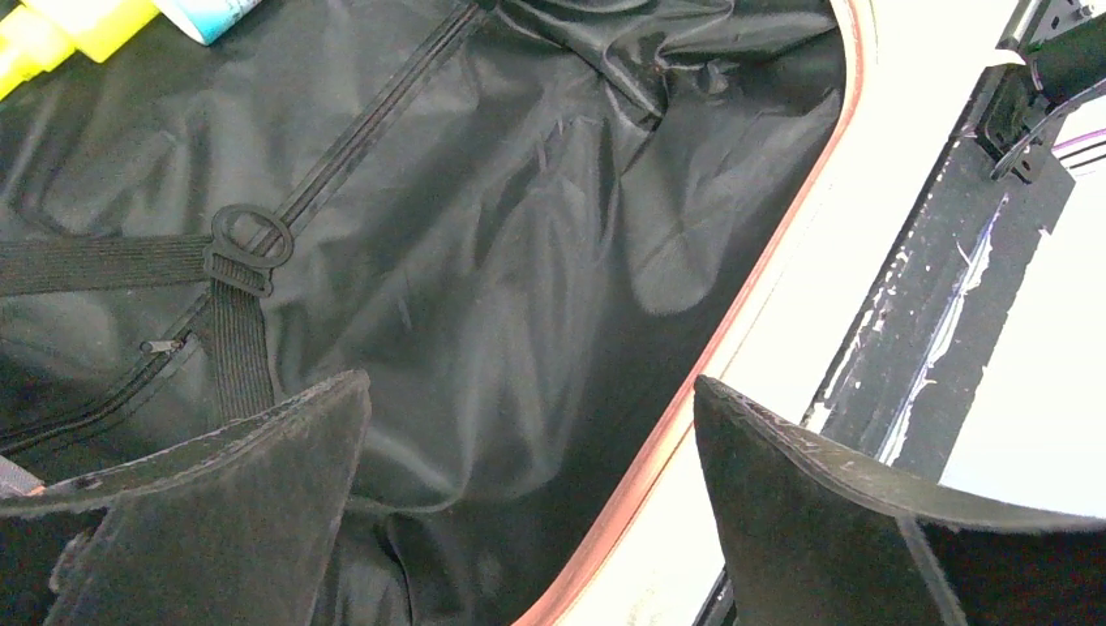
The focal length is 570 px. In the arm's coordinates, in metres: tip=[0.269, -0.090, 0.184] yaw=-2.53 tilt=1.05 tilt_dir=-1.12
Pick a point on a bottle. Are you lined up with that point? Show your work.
Bottle: at (51, 29)
Going straight down, the gripper lands at: (459, 388)
Gap right in the picture ≈ -0.192 m
Gap up in the picture ≈ 0.159 m
Picture right, in the arm's axes = (cos(yaw), sin(yaw)) = (cos(-2.53), sin(-2.53)) = (-0.819, -0.574)
Picture up, in the arm's axes = (-sin(yaw), cos(yaw)) = (0.574, -0.819)
Move = gap right * picture right + gap up * picture up = -0.192 * (-0.819, -0.574) + 0.159 * (0.574, -0.819) = (0.249, -0.020) m
Goal = tip + move = (0.269, -0.090) + (0.249, -0.020) = (0.518, -0.110) m
Length of the move = sqrt(0.249^2 + (-0.020)^2) = 0.250 m
Lined up (within 0.02 m)? 0.250 >= 0.02, so no
